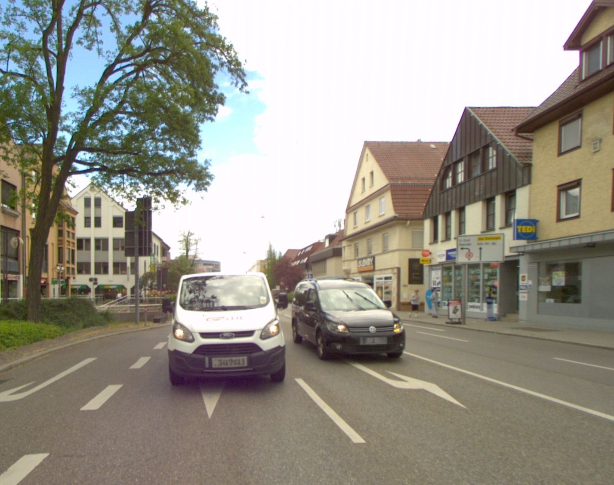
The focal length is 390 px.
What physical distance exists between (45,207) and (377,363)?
39.2 ft

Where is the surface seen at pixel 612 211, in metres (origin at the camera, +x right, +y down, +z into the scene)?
(10.23, -0.87, 16.87)

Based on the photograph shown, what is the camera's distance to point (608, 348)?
41.0 ft

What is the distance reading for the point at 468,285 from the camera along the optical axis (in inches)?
957

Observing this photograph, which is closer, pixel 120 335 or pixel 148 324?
pixel 120 335

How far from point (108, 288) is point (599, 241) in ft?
201

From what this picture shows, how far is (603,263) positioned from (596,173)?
10.9 ft

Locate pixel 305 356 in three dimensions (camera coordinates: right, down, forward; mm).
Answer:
(-132, 2879, 9854)

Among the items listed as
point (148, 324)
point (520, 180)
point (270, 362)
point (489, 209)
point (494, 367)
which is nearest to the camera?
point (270, 362)

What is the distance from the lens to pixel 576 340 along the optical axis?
1421 cm

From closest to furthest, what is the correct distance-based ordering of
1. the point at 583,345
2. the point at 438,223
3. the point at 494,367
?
the point at 494,367, the point at 583,345, the point at 438,223

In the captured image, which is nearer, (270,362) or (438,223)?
(270,362)

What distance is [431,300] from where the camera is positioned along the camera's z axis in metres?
24.8

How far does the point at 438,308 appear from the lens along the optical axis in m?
24.8

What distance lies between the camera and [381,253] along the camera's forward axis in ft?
117

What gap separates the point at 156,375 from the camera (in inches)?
290

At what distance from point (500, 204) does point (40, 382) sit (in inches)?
854

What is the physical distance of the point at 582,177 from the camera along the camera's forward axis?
18203 millimetres

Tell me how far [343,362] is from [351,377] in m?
1.52

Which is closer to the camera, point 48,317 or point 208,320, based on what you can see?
point 208,320

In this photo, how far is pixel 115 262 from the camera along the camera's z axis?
50.7m

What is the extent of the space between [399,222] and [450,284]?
25.2 ft

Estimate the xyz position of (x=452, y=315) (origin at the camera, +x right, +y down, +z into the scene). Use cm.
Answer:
(629, 349, 1966)
